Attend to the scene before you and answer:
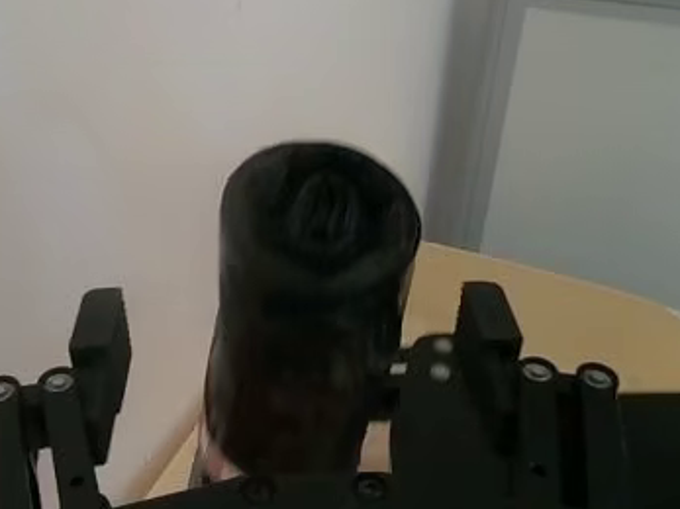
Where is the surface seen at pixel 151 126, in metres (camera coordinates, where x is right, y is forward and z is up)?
(-0.074, 0.298, 0.051)

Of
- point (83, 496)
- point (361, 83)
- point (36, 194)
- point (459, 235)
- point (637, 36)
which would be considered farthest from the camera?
point (459, 235)

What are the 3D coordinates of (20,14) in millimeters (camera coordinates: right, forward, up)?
(-92, 213, 69)

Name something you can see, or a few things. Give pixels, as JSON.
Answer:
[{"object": "bag", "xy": [308, 300]}]

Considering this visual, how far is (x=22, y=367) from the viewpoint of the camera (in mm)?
267

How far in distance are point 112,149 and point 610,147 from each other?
0.560m

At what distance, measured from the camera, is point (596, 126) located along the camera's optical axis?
2.378 ft

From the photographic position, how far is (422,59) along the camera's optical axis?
0.649m

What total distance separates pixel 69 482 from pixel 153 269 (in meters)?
0.203

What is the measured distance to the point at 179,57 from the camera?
0.300m

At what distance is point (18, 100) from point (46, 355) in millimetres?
100

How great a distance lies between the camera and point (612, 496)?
0.475 ft

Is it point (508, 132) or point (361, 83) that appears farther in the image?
point (508, 132)

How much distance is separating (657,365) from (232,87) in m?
0.346

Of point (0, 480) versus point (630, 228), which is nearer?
point (0, 480)

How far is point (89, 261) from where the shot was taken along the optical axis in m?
0.285

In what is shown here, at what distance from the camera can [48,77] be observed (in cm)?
23.3

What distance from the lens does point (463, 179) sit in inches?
31.30
